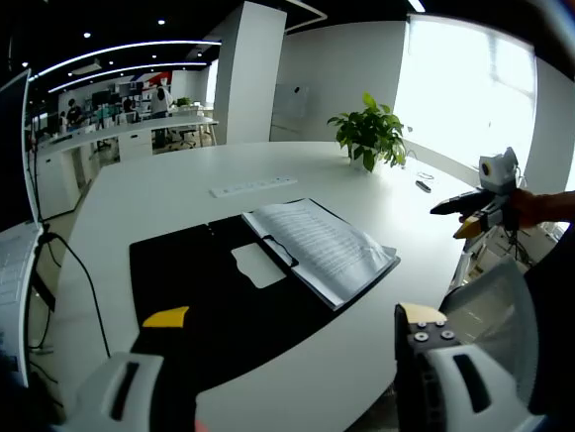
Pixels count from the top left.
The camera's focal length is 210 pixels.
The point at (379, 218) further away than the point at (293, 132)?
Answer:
No
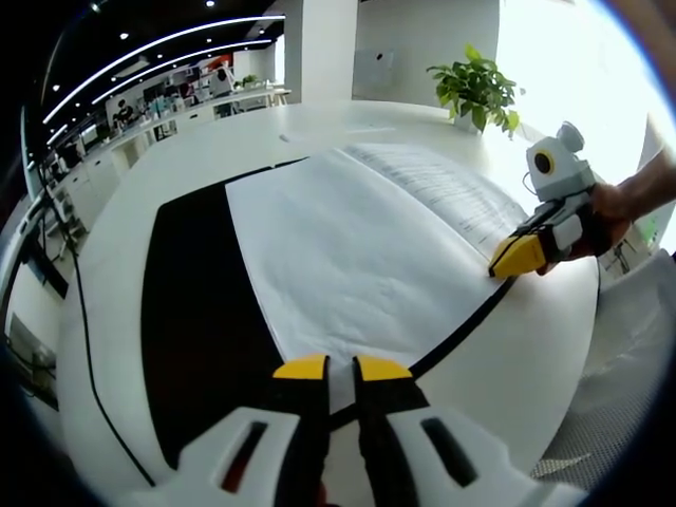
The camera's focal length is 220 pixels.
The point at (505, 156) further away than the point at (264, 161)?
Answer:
Yes
